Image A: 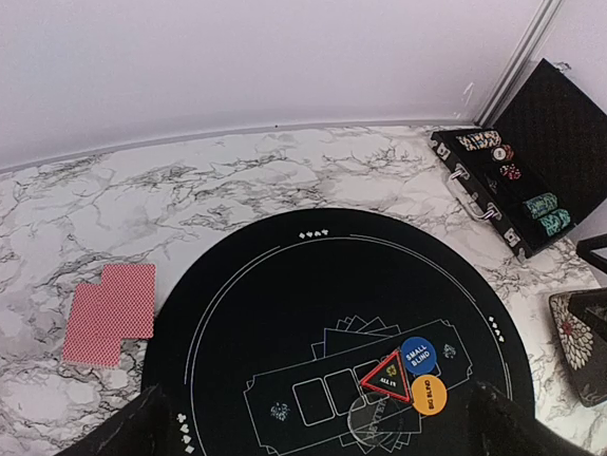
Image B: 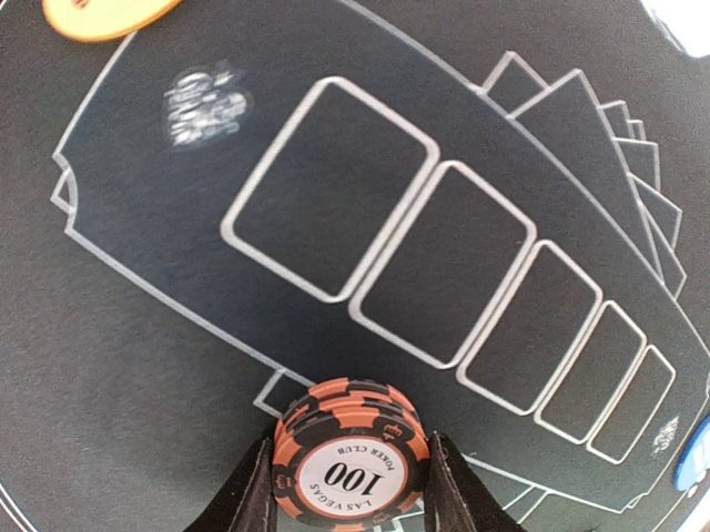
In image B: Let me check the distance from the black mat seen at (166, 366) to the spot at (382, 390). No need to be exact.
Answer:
5 cm
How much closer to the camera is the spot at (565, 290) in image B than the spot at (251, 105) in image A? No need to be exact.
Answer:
46 cm
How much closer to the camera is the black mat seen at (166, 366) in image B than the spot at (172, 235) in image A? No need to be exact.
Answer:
34 cm
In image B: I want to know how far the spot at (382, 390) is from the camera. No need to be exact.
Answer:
9 cm
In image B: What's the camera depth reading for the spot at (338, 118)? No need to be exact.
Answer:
8 cm
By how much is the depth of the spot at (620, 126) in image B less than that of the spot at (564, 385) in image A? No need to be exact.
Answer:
30 cm
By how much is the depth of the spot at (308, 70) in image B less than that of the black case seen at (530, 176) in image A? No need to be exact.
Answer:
56 cm
